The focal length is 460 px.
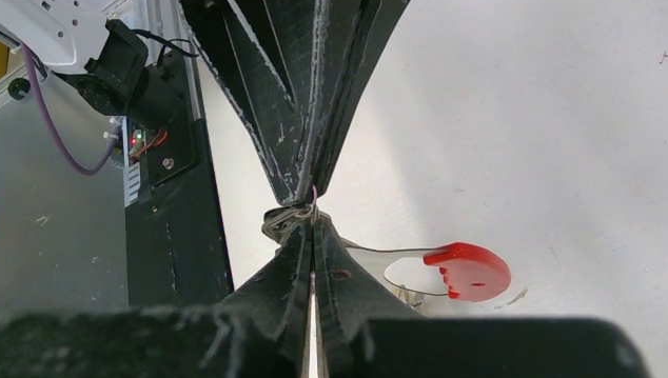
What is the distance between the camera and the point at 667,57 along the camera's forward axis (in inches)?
13.81

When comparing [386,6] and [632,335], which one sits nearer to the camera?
[386,6]

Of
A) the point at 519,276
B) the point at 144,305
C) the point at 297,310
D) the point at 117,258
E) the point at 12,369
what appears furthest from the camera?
the point at 117,258

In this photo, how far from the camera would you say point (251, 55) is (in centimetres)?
15.4

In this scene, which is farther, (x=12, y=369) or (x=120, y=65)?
(x=120, y=65)

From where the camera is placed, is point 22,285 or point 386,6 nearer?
point 386,6

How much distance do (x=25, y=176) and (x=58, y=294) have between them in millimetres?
237

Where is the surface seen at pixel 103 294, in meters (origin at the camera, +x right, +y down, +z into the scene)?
(-0.264, 0.121, 0.512)

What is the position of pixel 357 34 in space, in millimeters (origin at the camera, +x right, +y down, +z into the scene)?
(7, -46, 135)

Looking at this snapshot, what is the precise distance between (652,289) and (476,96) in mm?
197

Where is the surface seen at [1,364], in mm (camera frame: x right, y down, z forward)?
(-23, 12, 30)

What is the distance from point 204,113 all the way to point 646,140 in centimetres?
44.6

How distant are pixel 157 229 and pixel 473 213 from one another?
344 millimetres

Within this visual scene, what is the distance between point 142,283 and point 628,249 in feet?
1.477

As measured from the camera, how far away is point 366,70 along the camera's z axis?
0.477 ft

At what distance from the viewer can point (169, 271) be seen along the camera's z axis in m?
0.481

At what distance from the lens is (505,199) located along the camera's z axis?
364 millimetres

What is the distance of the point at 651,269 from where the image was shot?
30.8cm

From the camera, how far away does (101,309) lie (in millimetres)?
506

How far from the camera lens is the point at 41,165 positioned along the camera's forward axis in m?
0.666

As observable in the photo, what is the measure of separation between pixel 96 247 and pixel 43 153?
0.237 meters

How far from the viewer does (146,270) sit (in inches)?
19.50

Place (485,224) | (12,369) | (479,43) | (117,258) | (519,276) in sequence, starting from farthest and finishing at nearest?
(117,258), (479,43), (485,224), (519,276), (12,369)
